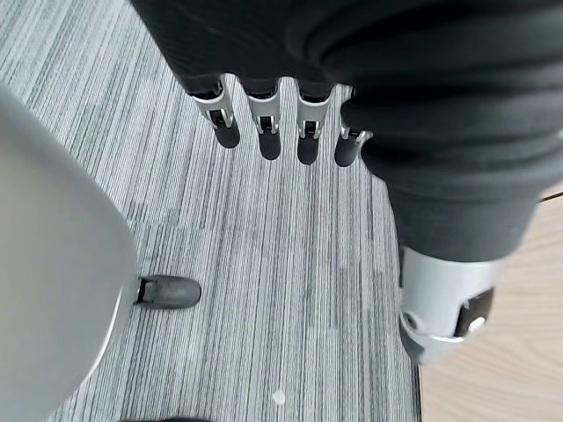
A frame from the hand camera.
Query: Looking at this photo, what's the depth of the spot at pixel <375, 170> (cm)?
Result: 7.3 cm
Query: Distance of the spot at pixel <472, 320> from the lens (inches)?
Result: 3.9 in
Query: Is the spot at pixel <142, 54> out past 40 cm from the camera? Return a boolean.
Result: True
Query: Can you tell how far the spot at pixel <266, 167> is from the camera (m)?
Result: 0.656 m
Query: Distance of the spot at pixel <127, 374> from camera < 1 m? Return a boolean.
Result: True
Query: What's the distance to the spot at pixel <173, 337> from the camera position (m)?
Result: 0.522 m
